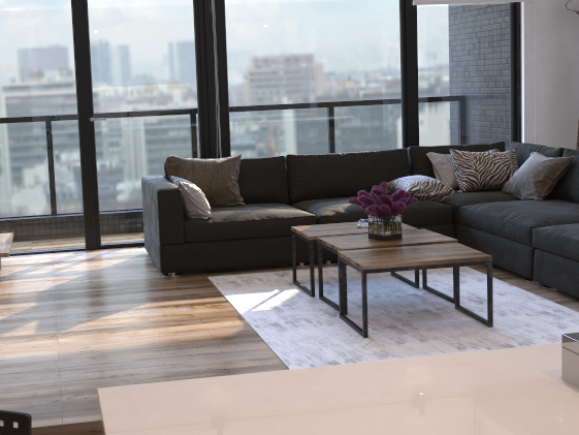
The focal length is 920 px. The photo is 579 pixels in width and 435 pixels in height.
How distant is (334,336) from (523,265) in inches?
62.8

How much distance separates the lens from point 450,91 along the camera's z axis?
7647 mm

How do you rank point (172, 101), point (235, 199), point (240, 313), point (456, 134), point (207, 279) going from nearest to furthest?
1. point (240, 313)
2. point (207, 279)
3. point (235, 199)
4. point (172, 101)
5. point (456, 134)

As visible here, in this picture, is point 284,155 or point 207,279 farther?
point 284,155

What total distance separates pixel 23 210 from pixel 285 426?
5.80 meters

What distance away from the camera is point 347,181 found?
6.84m

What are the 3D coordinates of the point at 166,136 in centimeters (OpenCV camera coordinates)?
(-96, -63, 708)

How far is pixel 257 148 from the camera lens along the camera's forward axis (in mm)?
7284

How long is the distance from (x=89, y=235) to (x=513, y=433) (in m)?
5.90

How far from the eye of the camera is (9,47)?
6.66m

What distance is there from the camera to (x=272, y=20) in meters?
7.18

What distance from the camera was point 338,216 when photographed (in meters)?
6.16

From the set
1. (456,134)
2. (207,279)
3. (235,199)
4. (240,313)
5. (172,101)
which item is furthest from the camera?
(456,134)

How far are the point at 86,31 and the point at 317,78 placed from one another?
186 cm

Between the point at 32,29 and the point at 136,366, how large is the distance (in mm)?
3564

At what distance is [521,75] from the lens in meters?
7.74

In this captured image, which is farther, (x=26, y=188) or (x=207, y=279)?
(x=26, y=188)

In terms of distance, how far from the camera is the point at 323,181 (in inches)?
268

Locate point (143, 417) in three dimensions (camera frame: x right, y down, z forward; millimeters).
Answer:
(-234, 322, 1466)

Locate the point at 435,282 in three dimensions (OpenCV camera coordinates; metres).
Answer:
(0.86, 0.38, 5.57)

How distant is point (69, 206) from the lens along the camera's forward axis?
6933 mm

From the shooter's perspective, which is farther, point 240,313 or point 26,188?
point 26,188

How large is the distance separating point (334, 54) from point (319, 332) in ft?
11.1
